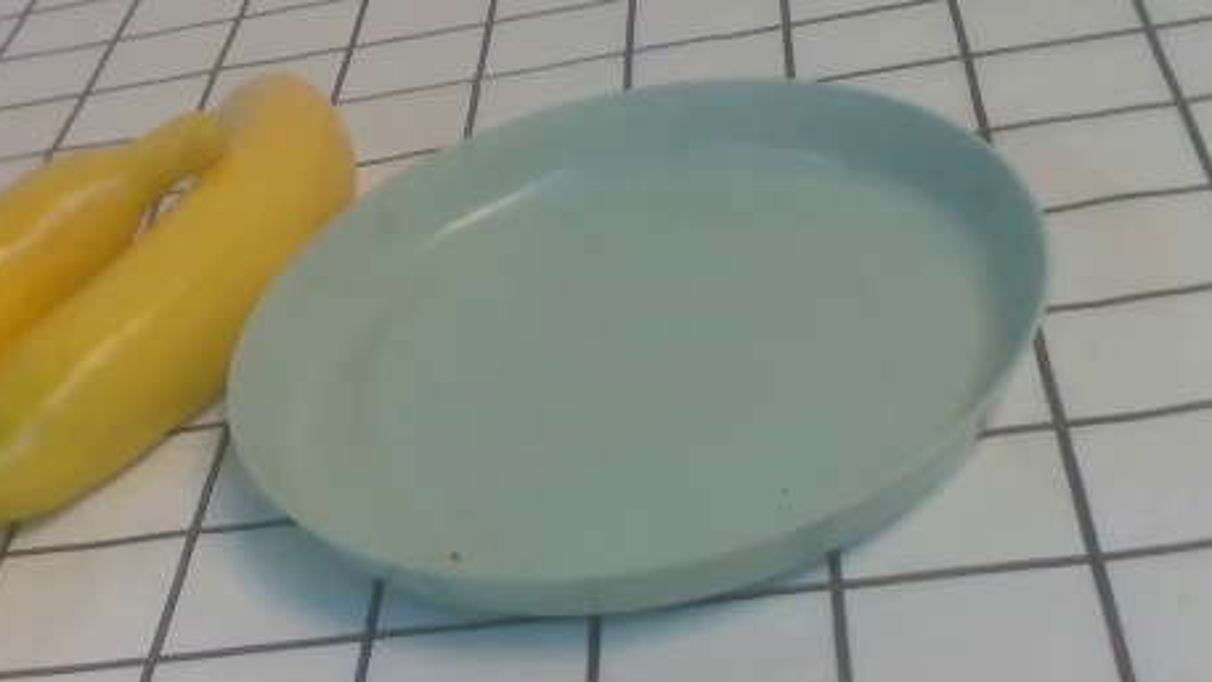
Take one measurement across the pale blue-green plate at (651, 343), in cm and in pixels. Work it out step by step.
Physical size ≈ 18.3 cm
Edge pixels: (240, 450), (1042, 249)
Apparent size = sqrt((1042 - 240)^2 + (450 - 249)^2) = 827 px
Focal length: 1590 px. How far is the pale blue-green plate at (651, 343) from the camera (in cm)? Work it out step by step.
Distance = focal length * physical size / apparent size = 1590 * 18.3 / 827 = 35.2 cm
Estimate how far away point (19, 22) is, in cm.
60.2
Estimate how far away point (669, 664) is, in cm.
30.8
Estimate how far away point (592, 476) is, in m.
0.348
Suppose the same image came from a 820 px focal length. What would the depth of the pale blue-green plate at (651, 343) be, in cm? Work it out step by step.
Distance = focal length * physical size / apparent size = 820 * 18.3 / 827 = 18.1 cm
